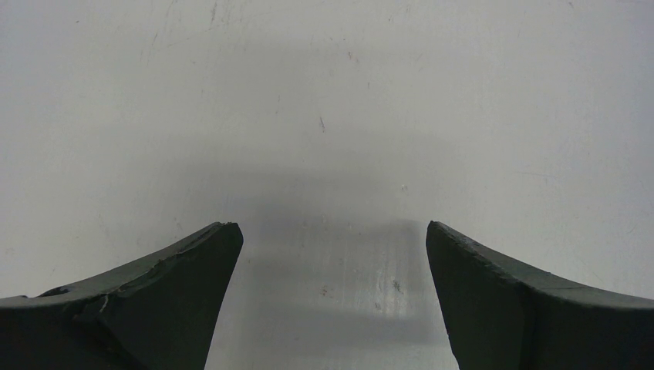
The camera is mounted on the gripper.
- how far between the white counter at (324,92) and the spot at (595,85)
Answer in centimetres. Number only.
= 16.7
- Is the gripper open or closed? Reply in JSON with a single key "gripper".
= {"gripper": "open"}
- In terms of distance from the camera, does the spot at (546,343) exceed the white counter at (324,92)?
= nope
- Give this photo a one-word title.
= Emptiness
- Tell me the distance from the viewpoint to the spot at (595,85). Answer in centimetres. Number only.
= 20.4
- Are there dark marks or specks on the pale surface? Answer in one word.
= Yes
